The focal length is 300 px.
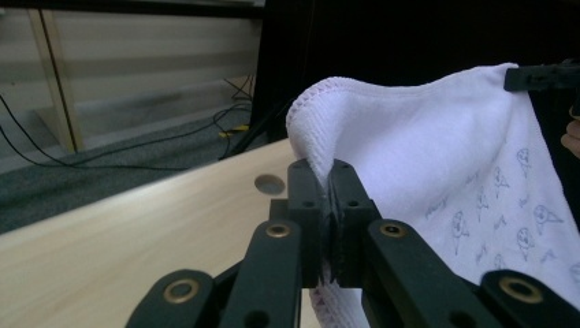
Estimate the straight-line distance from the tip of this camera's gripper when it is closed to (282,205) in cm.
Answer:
2.7

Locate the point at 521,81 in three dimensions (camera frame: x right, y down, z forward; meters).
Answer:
(0.233, -0.084, 0.296)

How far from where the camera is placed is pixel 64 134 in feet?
4.053

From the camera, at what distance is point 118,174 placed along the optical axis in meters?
1.265

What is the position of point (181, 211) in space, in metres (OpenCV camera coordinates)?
(-0.143, 0.061, 0.388)

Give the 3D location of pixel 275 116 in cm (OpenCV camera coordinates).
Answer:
(-7.0, -22.7, 142.3)

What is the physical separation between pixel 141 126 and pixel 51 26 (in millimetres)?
617

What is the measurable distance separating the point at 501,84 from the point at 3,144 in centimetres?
165.6

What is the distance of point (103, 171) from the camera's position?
1257mm

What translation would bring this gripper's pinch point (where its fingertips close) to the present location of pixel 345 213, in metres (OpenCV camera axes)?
(0.005, 0.005, -0.036)

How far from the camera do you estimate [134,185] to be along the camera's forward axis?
124.1cm

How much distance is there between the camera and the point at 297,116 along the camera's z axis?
120mm

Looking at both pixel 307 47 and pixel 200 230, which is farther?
pixel 307 47

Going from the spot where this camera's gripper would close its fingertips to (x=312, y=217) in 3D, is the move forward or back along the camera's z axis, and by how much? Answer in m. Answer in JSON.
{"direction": "back", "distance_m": 0.036}

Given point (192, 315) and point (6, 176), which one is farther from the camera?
point (6, 176)

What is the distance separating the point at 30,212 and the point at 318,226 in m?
1.330

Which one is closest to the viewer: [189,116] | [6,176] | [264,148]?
[264,148]

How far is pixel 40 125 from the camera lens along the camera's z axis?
1.337 meters

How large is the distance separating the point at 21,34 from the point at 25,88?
7.25 inches

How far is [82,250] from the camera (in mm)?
316

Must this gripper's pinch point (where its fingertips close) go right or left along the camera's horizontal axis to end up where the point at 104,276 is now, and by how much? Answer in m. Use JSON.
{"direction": "left", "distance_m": 0.198}

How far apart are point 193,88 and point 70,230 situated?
5.992 feet

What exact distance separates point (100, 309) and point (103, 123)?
4.864 ft

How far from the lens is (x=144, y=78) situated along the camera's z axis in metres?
1.368

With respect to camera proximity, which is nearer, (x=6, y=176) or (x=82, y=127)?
(x=6, y=176)

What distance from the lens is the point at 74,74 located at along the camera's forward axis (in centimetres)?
113.4

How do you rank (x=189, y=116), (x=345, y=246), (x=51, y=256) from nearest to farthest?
1. (x=345, y=246)
2. (x=51, y=256)
3. (x=189, y=116)
